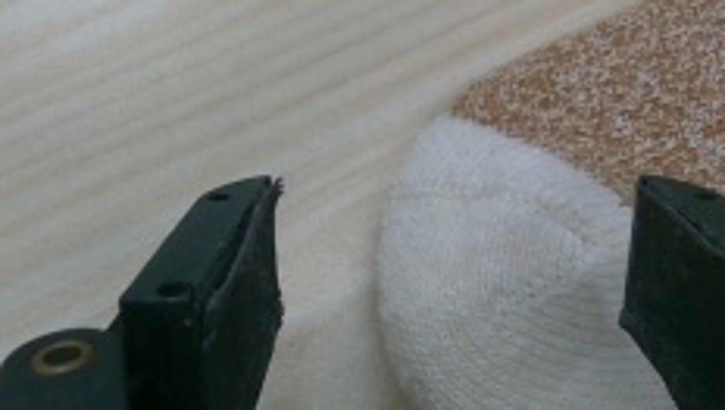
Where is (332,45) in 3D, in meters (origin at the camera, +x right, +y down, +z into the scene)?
(-0.007, -0.038, 0.160)

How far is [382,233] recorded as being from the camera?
139 mm

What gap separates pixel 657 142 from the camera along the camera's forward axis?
0.15 m

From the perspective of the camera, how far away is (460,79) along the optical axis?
157 millimetres

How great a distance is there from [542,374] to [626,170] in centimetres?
6.2

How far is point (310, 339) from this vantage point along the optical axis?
0.13 meters

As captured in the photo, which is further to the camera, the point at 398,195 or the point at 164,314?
the point at 398,195

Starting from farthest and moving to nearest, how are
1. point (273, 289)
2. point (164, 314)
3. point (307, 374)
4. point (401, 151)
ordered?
point (401, 151)
point (307, 374)
point (273, 289)
point (164, 314)

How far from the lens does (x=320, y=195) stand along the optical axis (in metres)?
0.14

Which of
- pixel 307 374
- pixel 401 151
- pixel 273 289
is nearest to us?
pixel 273 289

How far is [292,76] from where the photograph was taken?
156mm

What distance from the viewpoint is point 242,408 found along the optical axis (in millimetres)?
83

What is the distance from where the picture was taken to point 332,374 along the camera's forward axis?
129mm

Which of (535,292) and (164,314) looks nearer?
(164,314)

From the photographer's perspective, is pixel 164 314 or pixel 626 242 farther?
pixel 626 242

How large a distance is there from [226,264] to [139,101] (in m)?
0.09

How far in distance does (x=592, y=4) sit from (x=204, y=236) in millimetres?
128

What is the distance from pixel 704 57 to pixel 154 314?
0.15 meters

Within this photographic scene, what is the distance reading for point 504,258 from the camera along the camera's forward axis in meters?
0.12

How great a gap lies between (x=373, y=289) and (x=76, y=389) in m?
0.08

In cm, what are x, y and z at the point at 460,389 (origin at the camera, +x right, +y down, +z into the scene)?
(1.5, 2.8, 10.3)

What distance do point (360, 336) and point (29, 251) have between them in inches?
2.66

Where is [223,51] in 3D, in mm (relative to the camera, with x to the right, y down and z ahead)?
(-32, -36, 159)
